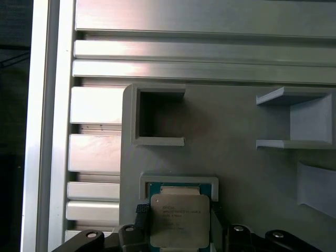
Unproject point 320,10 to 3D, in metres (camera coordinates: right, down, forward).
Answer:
(0.131, -0.101, 0.176)

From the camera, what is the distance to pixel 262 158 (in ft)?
0.543

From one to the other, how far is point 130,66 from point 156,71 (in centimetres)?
2.2

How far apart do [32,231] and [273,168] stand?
205 mm

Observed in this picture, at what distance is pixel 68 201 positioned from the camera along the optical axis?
0.174m

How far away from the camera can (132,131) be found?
12.7 cm

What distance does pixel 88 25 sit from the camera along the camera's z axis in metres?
0.177

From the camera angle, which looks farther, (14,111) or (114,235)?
(14,111)

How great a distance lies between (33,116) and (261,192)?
19.7cm

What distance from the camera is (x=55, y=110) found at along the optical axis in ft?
0.574

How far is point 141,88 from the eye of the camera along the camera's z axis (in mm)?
132

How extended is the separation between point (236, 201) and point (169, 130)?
0.077m

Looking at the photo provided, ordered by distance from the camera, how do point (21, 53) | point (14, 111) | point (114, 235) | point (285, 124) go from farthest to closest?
1. point (14, 111)
2. point (21, 53)
3. point (285, 124)
4. point (114, 235)

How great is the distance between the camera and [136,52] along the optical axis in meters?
0.177

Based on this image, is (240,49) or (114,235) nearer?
(114,235)

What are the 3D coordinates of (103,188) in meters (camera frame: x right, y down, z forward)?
(-0.052, 0.050, 0.173)

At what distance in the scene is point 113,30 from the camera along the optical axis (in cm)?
17.7
